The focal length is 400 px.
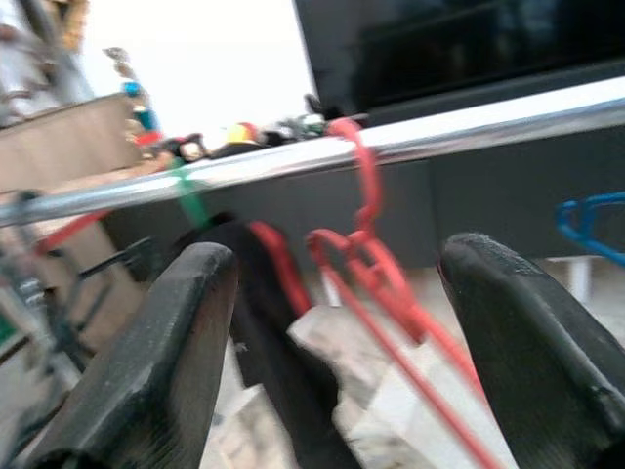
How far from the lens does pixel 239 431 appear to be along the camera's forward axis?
105.0cm

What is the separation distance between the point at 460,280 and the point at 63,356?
1160mm

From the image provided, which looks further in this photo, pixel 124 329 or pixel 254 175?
pixel 254 175

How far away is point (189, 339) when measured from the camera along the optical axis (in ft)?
0.214

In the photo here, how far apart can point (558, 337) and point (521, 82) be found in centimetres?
107.6

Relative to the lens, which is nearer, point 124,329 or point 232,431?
point 124,329

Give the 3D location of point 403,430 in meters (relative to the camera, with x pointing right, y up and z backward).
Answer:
(0.205, -0.465, -0.945)

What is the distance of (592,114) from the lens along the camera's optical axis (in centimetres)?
18.2

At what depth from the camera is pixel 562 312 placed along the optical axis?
6.5cm

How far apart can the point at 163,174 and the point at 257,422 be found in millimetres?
942

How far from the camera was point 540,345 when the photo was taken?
65 mm

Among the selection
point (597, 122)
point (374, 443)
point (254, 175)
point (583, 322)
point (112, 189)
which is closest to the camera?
point (583, 322)

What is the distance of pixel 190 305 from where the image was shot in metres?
0.070

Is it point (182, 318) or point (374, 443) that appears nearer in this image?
point (182, 318)

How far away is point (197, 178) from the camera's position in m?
0.280

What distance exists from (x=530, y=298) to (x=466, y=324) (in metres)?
0.026

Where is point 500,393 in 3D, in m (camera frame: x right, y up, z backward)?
(0.036, -0.031, -0.078)

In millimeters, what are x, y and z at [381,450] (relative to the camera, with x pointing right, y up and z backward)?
(147, -499, -918)

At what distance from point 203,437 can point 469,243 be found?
7.0 centimetres

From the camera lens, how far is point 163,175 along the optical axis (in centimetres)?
29.3

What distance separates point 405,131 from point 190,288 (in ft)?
0.563

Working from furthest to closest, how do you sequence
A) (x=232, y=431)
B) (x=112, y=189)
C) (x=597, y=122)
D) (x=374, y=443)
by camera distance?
(x=232, y=431) → (x=374, y=443) → (x=112, y=189) → (x=597, y=122)

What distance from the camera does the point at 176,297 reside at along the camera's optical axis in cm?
7.1
